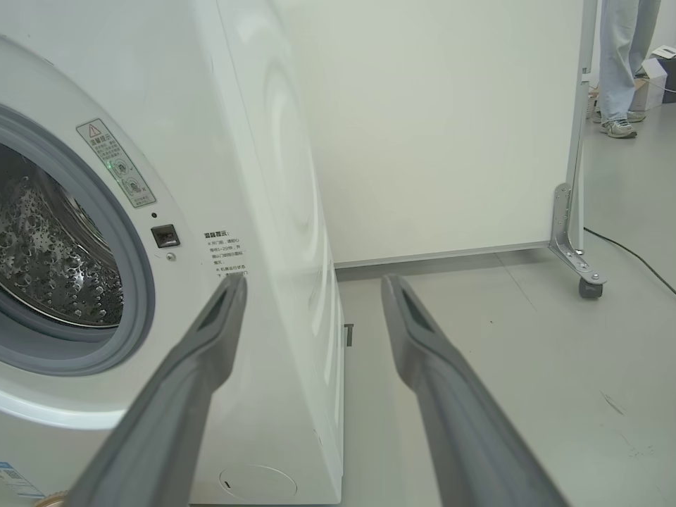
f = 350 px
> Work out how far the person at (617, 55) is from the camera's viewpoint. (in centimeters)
176.9
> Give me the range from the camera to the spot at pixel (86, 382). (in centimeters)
39.3
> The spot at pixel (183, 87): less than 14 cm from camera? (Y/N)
N.
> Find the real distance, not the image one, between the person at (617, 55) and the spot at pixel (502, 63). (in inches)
62.3
